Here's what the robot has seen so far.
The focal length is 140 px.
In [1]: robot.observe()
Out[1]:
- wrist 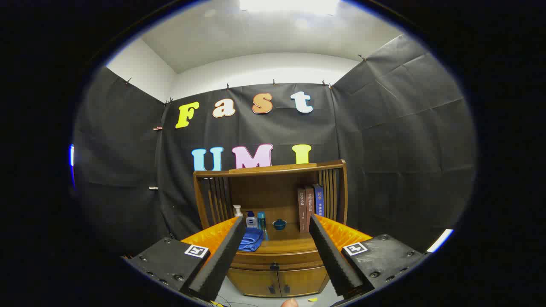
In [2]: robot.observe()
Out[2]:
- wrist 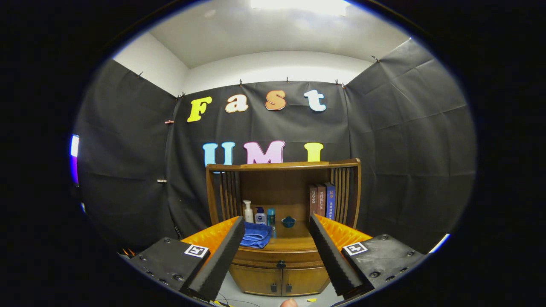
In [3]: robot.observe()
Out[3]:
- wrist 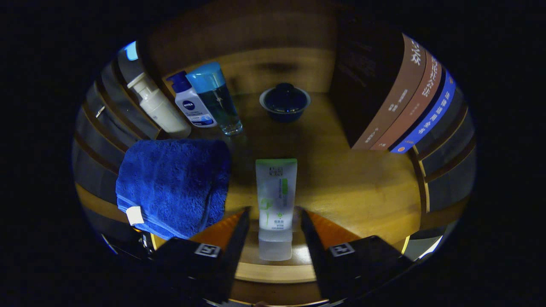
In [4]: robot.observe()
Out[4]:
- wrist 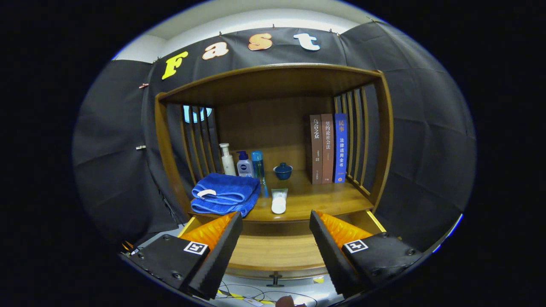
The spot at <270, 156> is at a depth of 61.4 centimeters.
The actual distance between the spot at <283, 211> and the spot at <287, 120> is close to 40.9 centimeters.
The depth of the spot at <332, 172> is 46.6 centimeters.
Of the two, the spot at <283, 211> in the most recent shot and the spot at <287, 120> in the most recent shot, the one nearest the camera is the spot at <283, 211> in the most recent shot.
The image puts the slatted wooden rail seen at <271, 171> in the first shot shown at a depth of 45.1 centimeters.
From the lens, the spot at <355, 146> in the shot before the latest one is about 18.8 centimeters away.
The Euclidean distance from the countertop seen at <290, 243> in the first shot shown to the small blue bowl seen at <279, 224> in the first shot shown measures 16.3 centimeters.
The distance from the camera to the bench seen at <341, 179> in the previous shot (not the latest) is 17.6 centimeters.
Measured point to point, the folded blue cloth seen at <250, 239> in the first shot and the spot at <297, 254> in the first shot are 20.1 centimeters apart.
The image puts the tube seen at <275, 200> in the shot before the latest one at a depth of 15.8 centimeters.
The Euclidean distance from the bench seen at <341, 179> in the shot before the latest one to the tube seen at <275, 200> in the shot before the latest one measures 9.5 centimeters.
